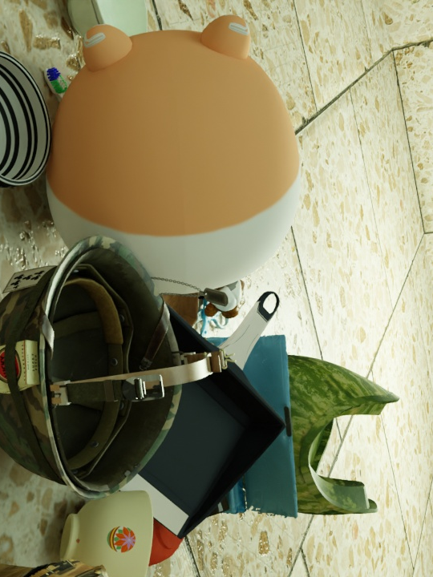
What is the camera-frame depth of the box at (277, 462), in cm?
95.3
